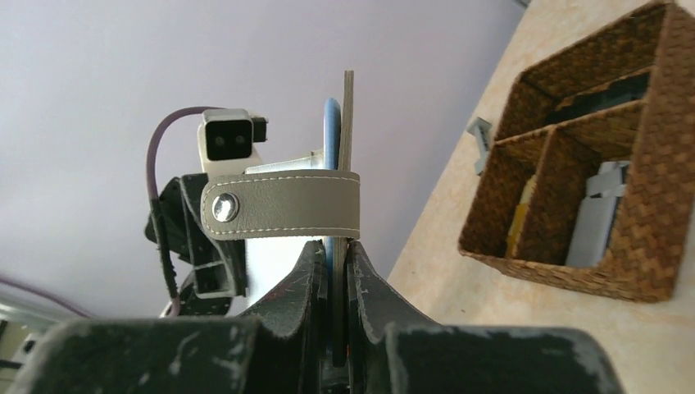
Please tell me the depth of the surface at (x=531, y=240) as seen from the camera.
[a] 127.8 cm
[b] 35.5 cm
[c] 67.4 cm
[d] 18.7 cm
b
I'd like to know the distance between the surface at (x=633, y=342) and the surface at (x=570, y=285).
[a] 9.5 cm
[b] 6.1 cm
b
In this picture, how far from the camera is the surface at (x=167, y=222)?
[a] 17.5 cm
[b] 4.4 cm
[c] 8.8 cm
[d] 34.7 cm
d
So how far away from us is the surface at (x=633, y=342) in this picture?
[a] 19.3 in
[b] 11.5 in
b
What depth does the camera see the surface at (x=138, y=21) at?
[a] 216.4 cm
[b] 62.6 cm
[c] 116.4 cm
b
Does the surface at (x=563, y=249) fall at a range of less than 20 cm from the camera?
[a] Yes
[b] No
b
